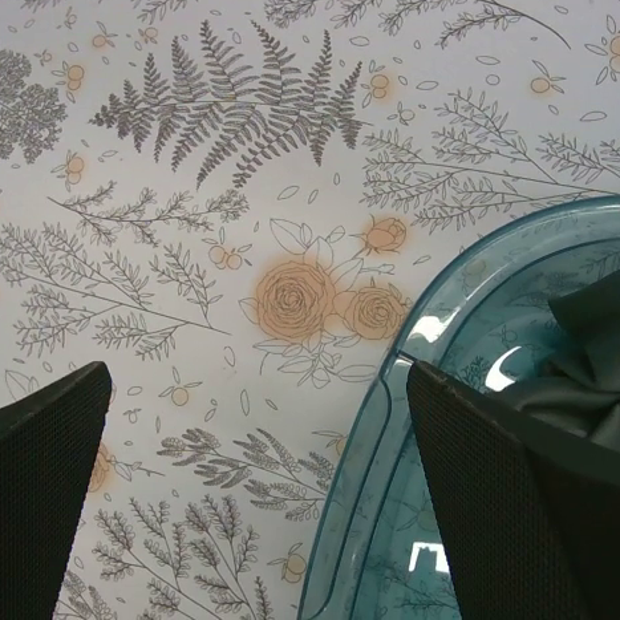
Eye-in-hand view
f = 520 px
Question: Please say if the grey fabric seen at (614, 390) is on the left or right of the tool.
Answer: Right

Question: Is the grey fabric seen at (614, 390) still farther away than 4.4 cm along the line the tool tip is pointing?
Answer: No

